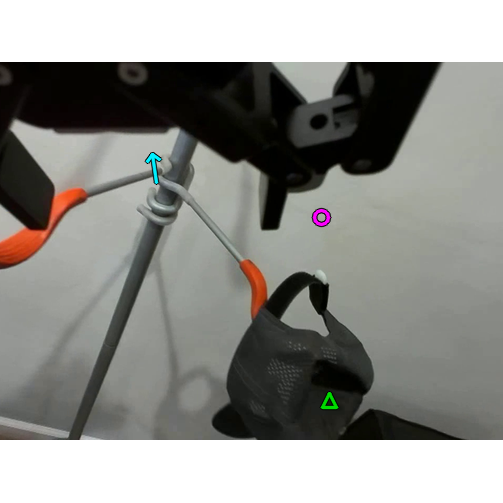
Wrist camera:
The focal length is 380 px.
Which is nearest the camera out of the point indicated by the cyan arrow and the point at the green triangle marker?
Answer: The point at the green triangle marker.
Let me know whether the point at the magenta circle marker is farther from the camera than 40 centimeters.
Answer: Yep.
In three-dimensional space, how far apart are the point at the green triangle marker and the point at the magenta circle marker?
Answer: 45.4 centimeters.
